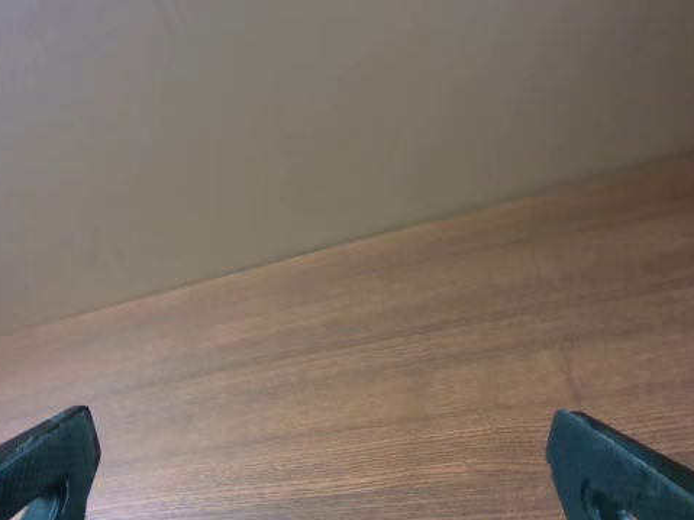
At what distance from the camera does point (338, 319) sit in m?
0.48

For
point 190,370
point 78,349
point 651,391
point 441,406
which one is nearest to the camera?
point 651,391

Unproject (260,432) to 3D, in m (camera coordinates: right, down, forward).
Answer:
(-0.069, 0.137, 0.372)

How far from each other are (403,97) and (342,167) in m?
0.11

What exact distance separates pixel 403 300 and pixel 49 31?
51.0 cm

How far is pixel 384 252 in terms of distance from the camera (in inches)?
22.70

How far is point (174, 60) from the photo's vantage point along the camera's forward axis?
21.26 inches

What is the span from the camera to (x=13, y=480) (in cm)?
6.8

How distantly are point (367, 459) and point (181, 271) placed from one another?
1.522 feet

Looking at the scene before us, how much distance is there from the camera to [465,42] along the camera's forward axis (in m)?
0.51

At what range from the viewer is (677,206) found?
460mm

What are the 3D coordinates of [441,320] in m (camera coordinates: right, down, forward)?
(0.084, 0.054, 0.424)

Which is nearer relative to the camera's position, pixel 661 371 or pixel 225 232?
pixel 661 371

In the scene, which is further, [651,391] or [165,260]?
[165,260]

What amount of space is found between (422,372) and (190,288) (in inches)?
16.68

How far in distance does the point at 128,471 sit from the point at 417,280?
0.32m

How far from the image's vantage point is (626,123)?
543 mm

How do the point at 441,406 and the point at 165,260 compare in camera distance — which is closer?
the point at 441,406

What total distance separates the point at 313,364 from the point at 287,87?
12.70 inches

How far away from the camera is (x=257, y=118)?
56.7 centimetres

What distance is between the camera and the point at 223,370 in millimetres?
468

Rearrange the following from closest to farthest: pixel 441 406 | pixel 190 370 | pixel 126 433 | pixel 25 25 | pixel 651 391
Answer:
pixel 651 391 < pixel 441 406 < pixel 126 433 < pixel 190 370 < pixel 25 25

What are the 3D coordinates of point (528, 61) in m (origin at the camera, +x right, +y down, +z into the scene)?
(0.199, -0.218, 0.519)
